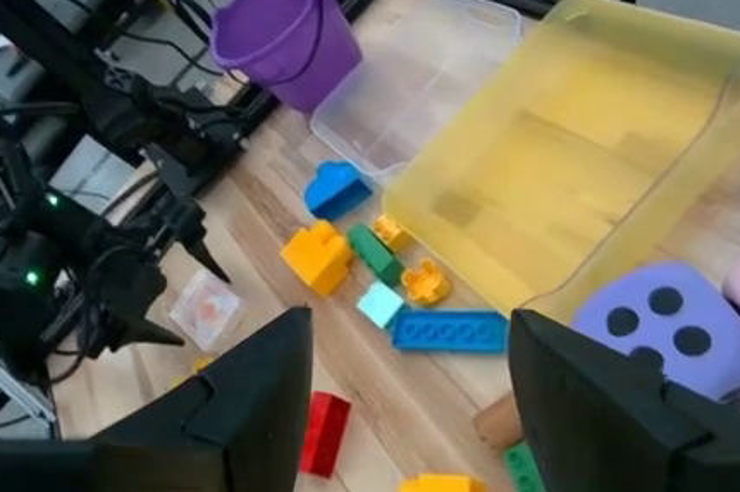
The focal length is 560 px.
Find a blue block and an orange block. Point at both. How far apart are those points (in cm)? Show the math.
Blue block: at (338, 190), depth ~ 57.6 cm
Orange block: at (315, 252), depth ~ 55.3 cm
Gap in the image plane ~ 6.6 cm
Depth gap = 57.6 - 55.3 = 2.3 cm
Distance = sqrt(gap in the image plane**2 + depth gap**2) = sqrt(6.6**2 + 2.3**2) = 7.0 cm
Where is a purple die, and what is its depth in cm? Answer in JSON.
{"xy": [659, 315], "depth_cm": 30.9}
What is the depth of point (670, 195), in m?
0.373
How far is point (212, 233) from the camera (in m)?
0.711
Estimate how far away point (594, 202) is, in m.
0.453
